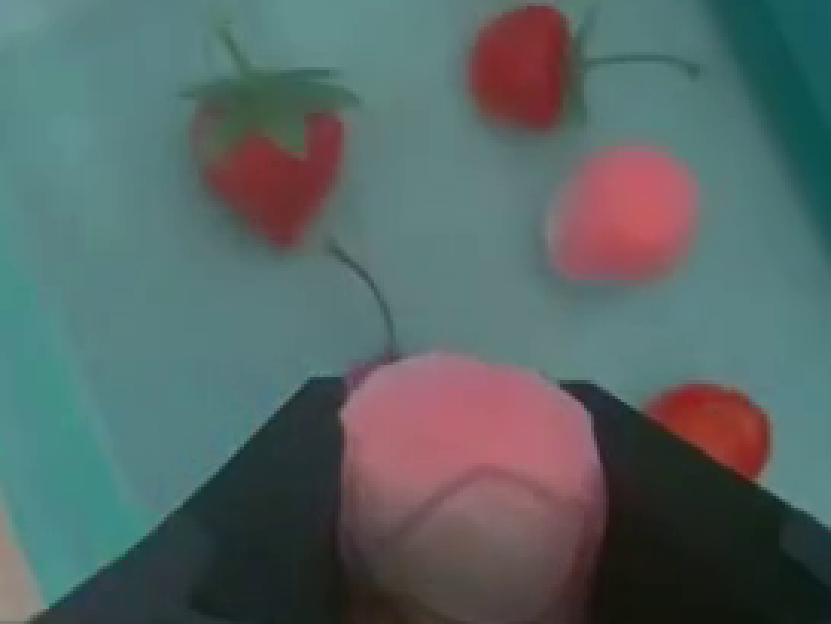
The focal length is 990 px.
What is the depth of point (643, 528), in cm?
7.4
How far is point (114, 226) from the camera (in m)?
0.22
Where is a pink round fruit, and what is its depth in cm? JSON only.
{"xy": [473, 479], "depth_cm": 8.4}
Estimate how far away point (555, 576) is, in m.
0.09
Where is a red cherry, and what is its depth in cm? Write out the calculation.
Location: (710, 415)
Edge pixels: (671, 390), (769, 451)
Apparent size = sqrt((769 - 671)^2 + (451 - 390)^2) = 115 px
Physical size ≈ 2.3 cm
Distance from the camera = focal length * physical size / apparent size = 990 * 2.3 / 115 = 19.8 cm
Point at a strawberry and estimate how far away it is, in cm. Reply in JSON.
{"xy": [269, 132], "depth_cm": 19.9}
